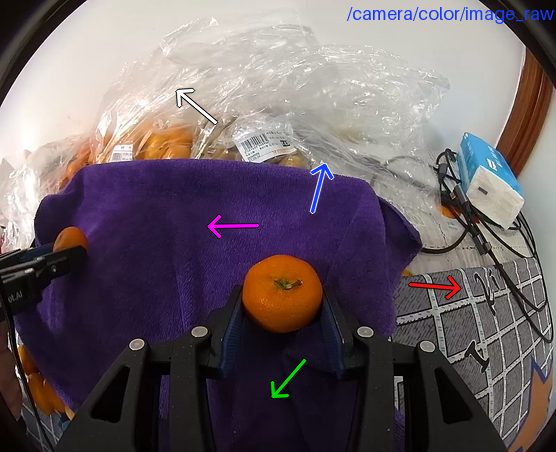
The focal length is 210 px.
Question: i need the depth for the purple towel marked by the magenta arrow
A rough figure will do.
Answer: Approximately 158mm.

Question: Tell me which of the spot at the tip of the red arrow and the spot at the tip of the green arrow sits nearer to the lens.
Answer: The spot at the tip of the green arrow.

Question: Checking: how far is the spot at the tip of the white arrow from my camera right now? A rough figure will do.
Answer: Approximately 193mm.

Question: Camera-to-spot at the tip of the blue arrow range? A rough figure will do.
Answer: Approximately 172mm.

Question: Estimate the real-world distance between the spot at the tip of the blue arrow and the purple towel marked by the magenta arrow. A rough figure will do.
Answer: Approximately 107mm.

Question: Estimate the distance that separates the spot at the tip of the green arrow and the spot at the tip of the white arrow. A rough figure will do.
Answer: Approximately 304mm.

